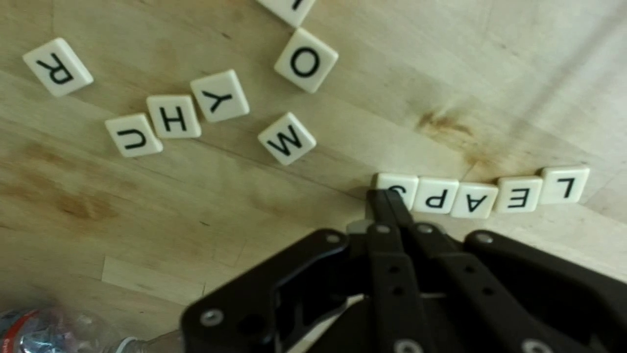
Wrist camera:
* **the word at [473, 200] depth estimate (millimeters):** 169
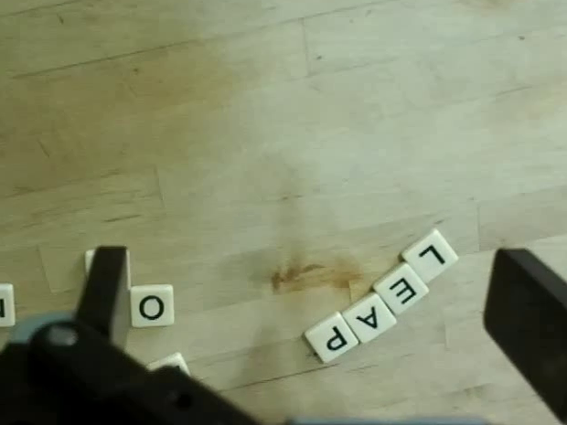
* **the spot at pixel [102, 144] depth estimate (millimeters):** 265
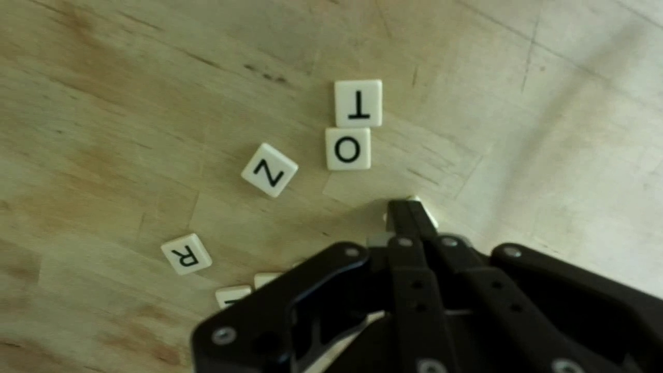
* **the spot at pixel [31, 109] depth estimate (millimeters):** 163
